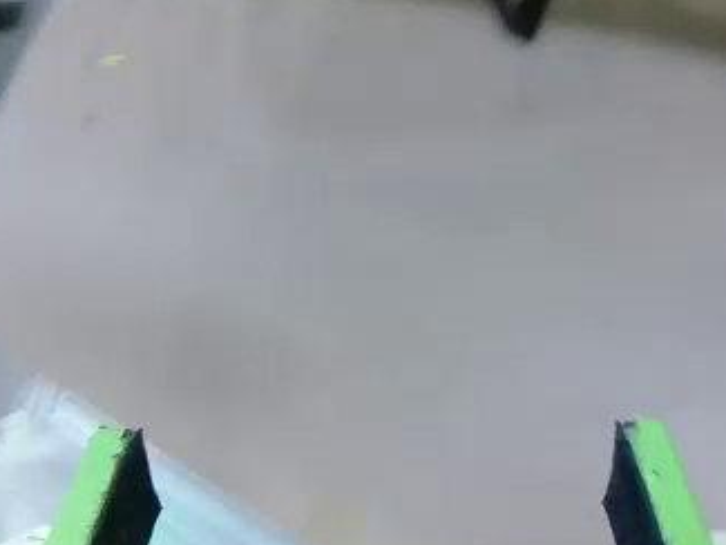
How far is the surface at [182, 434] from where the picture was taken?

64.6 cm.

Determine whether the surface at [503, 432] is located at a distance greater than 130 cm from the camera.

No.

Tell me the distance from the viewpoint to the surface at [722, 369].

48.2 cm.

